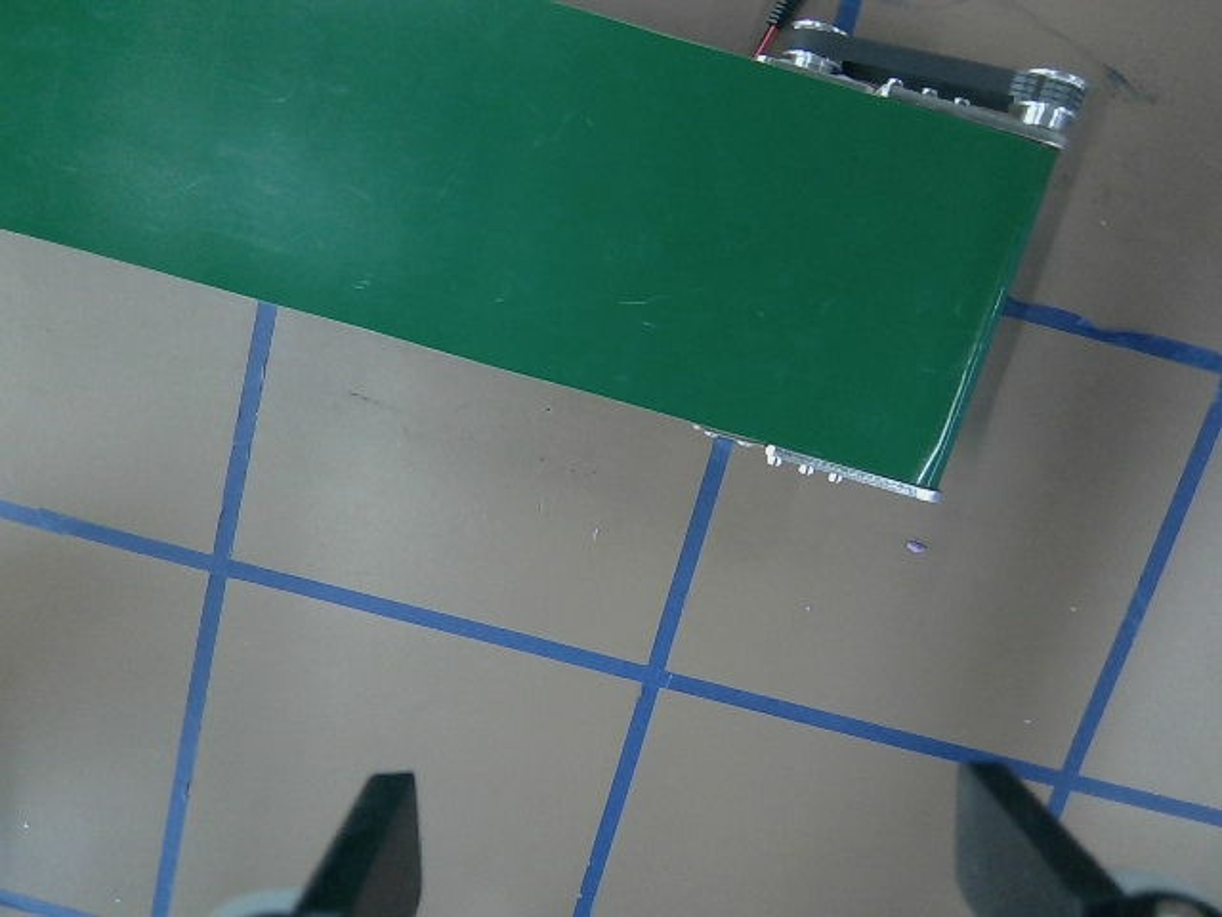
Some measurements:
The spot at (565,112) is sixty-nine millimetres above the table.
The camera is four hundred fifty-five millimetres above the table.
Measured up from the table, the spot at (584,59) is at sixty-nine millimetres.
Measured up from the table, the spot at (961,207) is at seventy millimetres.
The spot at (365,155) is seventy millimetres above the table.
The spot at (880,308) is seventy millimetres above the table.
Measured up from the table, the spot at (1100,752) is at zero millimetres.
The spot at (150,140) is seventy-one millimetres above the table.
